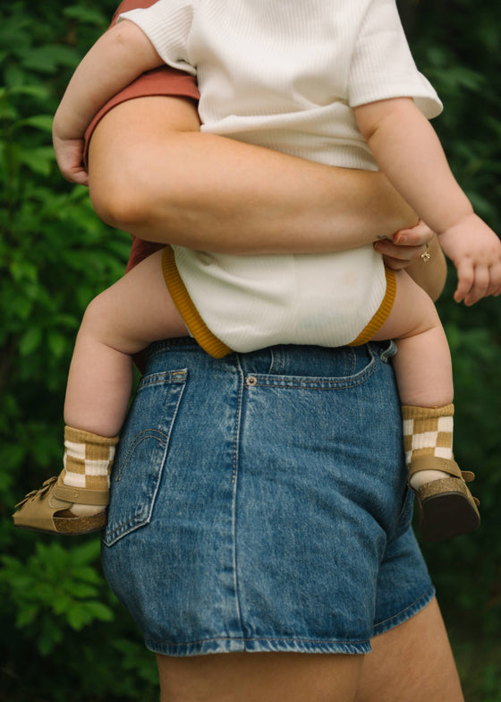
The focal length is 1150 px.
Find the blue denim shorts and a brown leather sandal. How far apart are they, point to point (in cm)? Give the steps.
Blue denim shorts: pixel (263, 502), depth ~ 118.5 cm
Brown leather sandal: pixel (57, 511), depth ~ 132.6 cm
Difference across the image ~ 23.6 cm
Depth difference = 132.6 - 118.5 = 14.1 cm
Total distance = sqrt(difference across the image**2 + depth difference**2) = sqrt(23.6**2 + 14.1**2) = 27.5 cm
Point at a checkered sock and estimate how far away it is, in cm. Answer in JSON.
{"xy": [87, 464], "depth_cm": 132.3}
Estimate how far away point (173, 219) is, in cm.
115.3
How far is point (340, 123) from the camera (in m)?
1.197
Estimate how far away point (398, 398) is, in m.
1.360
